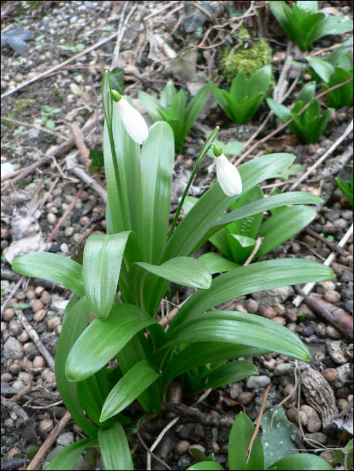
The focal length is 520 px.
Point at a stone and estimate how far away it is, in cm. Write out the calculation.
Location: (273, 295)
Edges: (253, 299), (294, 291)
Span in pixels = sqrt((294 - 253)^2 + (299 - 291)^2) = 42 px
Actual span ≈ 3.1 cm
Depth = focal length * actual span / span in pixels = 520 * 3.1 / 42 = 38.4 cm
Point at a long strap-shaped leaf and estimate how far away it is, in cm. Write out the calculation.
Location: (252, 282)
Edges: (172, 320), (328, 266)
Span in pixels = sqrt((328 - 172)^2 + (320 - 266)^2) = 165 px
Actual span ≈ 9.0 cm
Depth = focal length * actual span / span in pixels = 520 * 9.0 / 165 = 28.4 cm
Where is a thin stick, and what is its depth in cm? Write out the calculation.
Location: (327, 264)
Edges: (295, 305), (352, 224)
Span in pixels = sqrt((352 - 295)^2 + (305 - 224)^2) = 99 px
Actual span ≈ 7.6 cm
Depth = focal length * actual span / span in pixels = 520 * 7.6 / 99 = 39.9 cm
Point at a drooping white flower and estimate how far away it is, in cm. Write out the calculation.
Location: (131, 119)
Edges: (113, 90), (143, 140)
Span in pixels = sqrt((143 - 113)^2 + (140 - 90)^2) = 58 px
Actual span ≈ 3.0 cm
Depth = focal length * actual span / span in pixels = 520 * 3.0 / 58 = 26.9 cm
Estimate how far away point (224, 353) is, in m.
0.293
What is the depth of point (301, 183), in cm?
45.7
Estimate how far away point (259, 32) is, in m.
0.578
